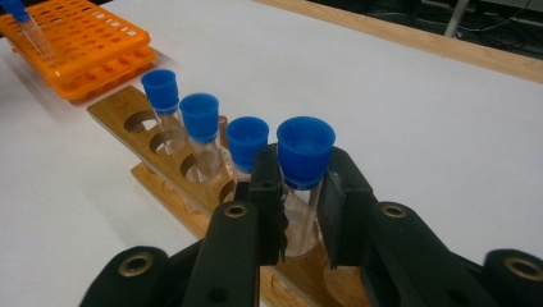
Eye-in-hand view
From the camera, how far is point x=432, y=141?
About 0.261 metres from the camera.
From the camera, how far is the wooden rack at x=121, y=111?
About 0.183 metres from the camera.
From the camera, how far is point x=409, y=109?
About 0.293 metres from the camera.
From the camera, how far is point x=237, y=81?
About 0.347 metres from the camera.
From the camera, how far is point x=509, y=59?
About 0.374 metres from the camera.
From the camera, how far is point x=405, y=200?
About 0.222 metres from the camera.
